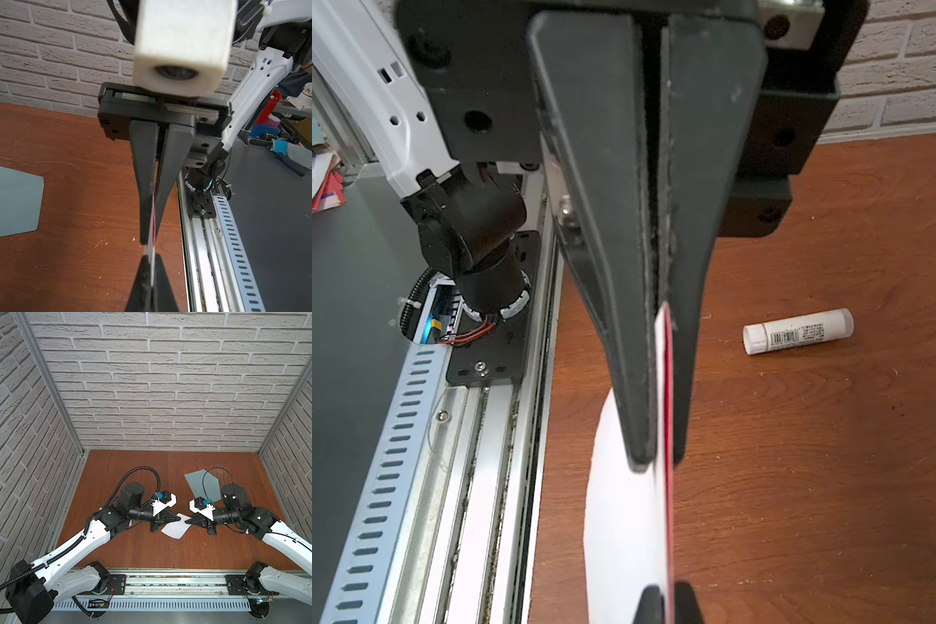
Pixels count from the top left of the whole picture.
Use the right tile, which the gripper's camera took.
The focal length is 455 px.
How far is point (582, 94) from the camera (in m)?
0.082
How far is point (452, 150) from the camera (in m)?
0.121
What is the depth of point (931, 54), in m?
0.626
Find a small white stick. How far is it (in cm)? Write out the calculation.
Location: (798, 330)
Opposite edges: (743, 342), (854, 321)
Span in the image = sqrt((854 - 743)^2 + (342 - 321)^2) = 113 px
Real span: about 10.3 cm
Distance = focal length * real span / span in the image = 455 * 10.3 / 113 = 41.5 cm
